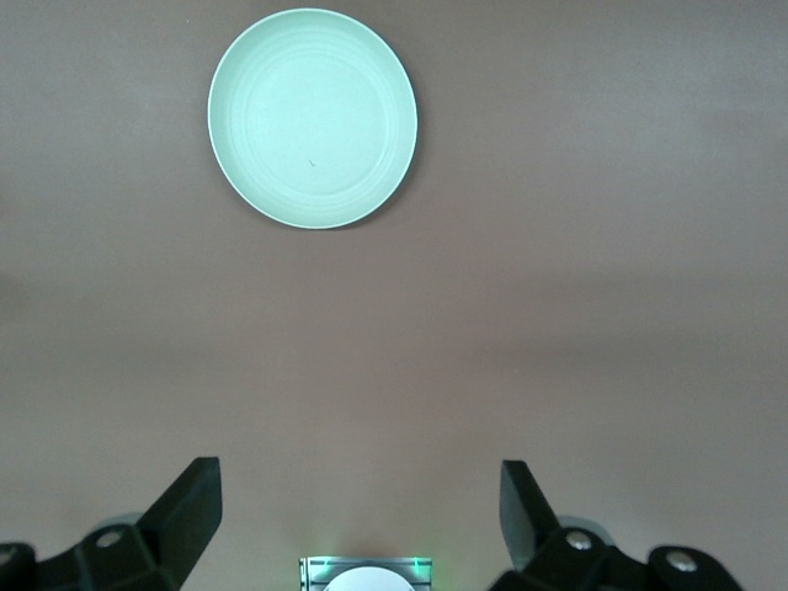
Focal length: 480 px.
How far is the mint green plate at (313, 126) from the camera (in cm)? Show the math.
Real span ≈ 22.7 cm
Edge pixels: (208, 118), (416, 118)
Span in pixels = 416 - 208 = 208 px
Distance = focal length * real span / span in pixels = 480 * 22.7 / 208 = 52.4 cm
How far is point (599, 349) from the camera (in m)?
0.610
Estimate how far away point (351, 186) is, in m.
0.552
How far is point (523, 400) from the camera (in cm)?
62.8
